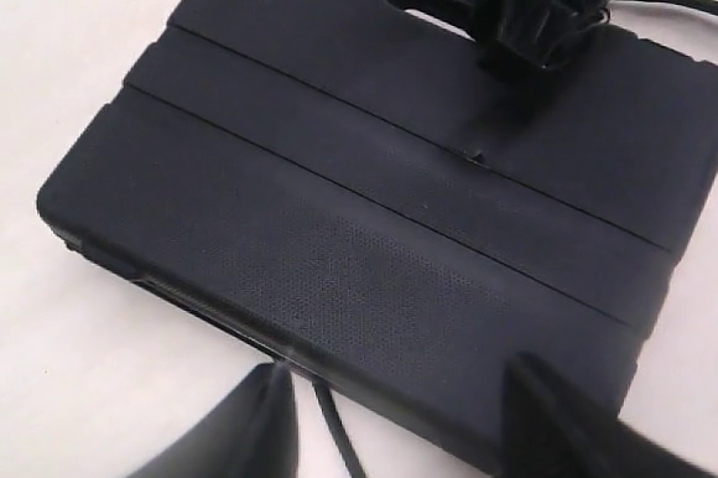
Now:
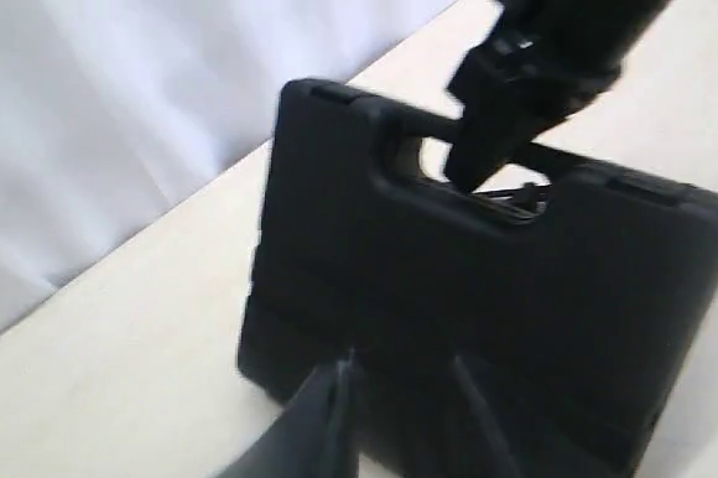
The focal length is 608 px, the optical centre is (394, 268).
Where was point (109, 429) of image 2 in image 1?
out of view
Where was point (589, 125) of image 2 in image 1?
out of view
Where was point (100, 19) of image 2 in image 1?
out of view
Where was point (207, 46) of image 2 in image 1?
out of view
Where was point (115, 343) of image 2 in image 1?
out of view
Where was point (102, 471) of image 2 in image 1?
out of view
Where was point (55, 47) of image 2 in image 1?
out of view
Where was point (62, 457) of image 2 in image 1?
out of view
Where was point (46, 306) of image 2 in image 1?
out of view
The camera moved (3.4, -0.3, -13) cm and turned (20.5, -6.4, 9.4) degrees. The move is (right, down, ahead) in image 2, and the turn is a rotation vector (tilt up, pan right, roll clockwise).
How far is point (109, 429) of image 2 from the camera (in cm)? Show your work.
Match in image 1: out of view, so can't triangulate
Depth ≈ 48.9 cm
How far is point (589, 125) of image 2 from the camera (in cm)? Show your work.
Match in image 1: out of view, so can't triangulate
Depth ≈ 57.1 cm
